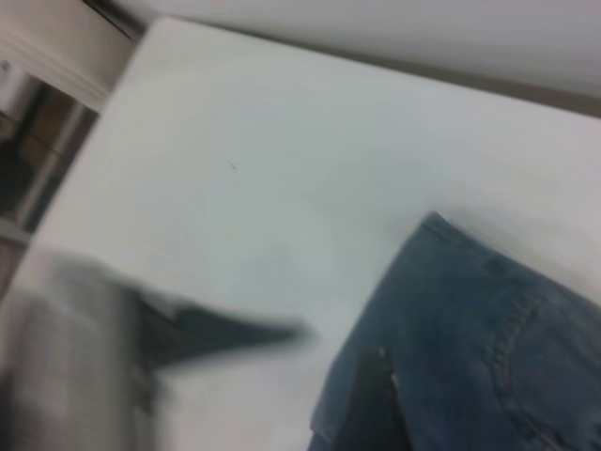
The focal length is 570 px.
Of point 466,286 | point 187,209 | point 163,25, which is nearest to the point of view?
point 466,286

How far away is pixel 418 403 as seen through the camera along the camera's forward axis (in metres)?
0.412

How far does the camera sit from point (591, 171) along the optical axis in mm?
408

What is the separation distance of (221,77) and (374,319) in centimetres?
41.9

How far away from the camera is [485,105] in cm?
48.2

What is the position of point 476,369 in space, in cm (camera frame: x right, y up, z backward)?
(12.3, -9.4, -39.0)

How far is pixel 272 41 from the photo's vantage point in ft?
2.301

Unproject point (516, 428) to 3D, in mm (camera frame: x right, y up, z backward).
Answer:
(139, -125, -364)

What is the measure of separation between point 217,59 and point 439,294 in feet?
1.575

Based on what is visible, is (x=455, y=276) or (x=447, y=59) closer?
(x=455, y=276)

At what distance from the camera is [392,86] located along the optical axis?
55.2 centimetres

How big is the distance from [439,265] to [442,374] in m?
0.083

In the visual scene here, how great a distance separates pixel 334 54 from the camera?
0.668m

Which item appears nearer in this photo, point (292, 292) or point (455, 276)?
point (455, 276)

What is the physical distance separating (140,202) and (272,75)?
0.811 ft

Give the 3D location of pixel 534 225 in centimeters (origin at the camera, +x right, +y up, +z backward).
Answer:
(17.4, 0.4, -41.9)

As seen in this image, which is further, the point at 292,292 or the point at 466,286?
the point at 292,292

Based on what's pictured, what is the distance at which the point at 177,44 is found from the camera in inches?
33.11

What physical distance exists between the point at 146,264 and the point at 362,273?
1.050 feet

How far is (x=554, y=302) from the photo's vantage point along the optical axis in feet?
1.244

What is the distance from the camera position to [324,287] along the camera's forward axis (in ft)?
1.705

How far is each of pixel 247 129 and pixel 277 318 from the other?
9.53 inches

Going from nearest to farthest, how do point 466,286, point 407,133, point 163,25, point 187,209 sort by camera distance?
point 466,286, point 407,133, point 187,209, point 163,25
